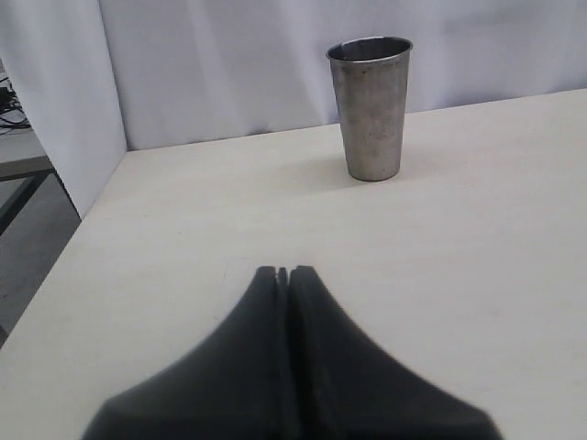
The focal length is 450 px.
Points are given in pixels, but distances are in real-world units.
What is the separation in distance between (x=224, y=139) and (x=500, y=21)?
42.6 cm

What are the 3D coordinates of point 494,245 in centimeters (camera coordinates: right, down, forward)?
(18.1, 4.1, 40.4)

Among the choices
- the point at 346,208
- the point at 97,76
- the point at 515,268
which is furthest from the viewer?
the point at 97,76

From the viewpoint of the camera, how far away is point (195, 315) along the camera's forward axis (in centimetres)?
38.3

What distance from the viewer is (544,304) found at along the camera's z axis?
0.339 metres

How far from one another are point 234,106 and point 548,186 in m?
0.426

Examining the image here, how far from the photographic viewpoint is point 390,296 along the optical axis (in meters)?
0.368

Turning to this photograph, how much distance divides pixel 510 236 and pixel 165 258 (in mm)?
329

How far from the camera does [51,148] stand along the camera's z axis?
0.501 meters

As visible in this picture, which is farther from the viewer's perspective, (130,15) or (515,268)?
(130,15)

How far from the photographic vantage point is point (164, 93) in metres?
0.667

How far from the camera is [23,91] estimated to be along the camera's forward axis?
46.1 cm

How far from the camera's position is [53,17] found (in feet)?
1.681

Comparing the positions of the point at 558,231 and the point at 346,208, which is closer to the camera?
the point at 558,231

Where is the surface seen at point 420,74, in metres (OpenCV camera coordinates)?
(0.190, -0.184, 0.669)

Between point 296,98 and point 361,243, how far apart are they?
31.5 centimetres

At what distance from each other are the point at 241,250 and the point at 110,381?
0.163 meters

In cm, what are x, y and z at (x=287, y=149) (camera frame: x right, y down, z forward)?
(-0.6, -7.0, 63.1)

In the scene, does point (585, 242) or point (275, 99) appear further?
point (275, 99)

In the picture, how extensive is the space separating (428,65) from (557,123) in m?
0.189

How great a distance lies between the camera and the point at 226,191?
560 mm

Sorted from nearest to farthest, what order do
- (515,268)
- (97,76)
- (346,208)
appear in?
(515,268), (346,208), (97,76)

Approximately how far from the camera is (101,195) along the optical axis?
597 mm
